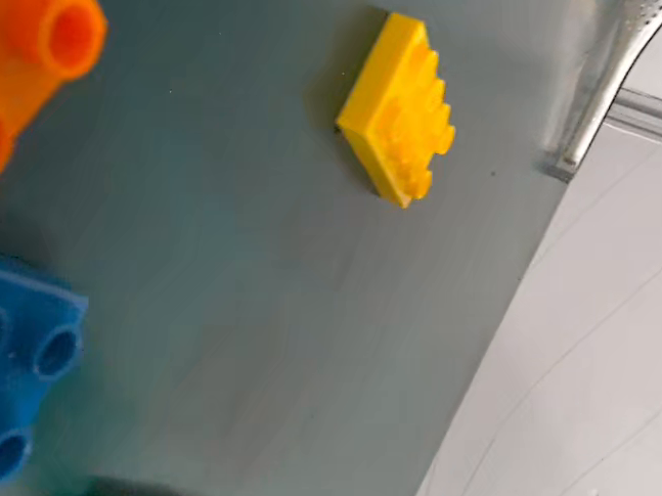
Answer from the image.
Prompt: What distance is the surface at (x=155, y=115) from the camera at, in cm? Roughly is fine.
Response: About 11 cm from the camera.

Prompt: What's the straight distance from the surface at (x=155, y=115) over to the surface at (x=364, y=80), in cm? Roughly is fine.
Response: Approximately 8 cm.

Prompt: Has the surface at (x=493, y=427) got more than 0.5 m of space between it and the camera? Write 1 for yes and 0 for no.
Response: 1

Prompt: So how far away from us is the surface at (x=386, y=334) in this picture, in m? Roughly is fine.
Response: Looks like 0.31 m.

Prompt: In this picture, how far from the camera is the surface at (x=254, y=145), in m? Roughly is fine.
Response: It's about 0.14 m away.

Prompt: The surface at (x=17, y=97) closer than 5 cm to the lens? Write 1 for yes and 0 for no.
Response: 0

